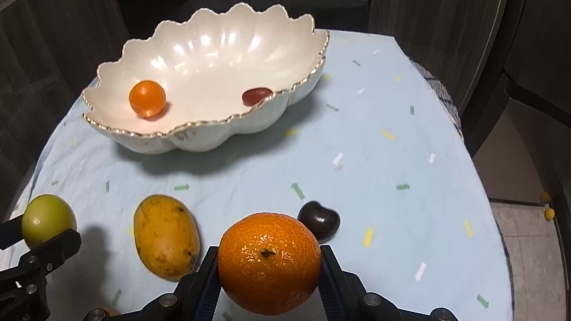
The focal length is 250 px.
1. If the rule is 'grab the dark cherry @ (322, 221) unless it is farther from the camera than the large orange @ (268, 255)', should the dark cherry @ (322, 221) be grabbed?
No
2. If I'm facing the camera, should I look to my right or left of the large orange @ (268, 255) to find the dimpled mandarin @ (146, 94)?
Right
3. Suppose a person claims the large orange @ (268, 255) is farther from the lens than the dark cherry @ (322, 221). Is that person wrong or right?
Wrong
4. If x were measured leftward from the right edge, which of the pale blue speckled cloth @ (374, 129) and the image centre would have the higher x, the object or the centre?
The centre
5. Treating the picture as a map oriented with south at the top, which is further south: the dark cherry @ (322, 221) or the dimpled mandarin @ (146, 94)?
The dimpled mandarin
